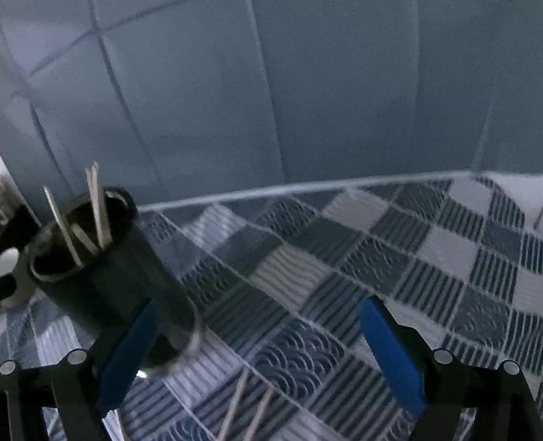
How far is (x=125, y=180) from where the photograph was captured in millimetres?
429

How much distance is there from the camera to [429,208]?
0.367 metres

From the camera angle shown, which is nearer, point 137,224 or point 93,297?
point 93,297

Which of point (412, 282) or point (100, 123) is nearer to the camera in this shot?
point (412, 282)

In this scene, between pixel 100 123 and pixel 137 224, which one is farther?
pixel 100 123

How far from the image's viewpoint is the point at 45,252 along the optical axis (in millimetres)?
177

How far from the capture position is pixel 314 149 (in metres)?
0.396

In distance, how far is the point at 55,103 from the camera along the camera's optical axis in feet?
1.050

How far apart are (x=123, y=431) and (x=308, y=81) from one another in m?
0.460

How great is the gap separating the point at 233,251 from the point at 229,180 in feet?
0.415

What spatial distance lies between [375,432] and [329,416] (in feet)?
0.150

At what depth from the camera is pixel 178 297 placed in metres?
0.239

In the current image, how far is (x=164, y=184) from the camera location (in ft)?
1.433

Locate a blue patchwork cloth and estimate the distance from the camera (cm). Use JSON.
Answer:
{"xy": [414, 250], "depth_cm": 32.0}

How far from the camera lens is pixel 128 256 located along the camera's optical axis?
0.171 meters

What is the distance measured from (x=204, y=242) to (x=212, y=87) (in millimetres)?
215

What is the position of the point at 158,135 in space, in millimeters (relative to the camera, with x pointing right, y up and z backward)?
(-167, 128, -375)

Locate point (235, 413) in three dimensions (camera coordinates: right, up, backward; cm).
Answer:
(-3.0, -17.4, -20.5)
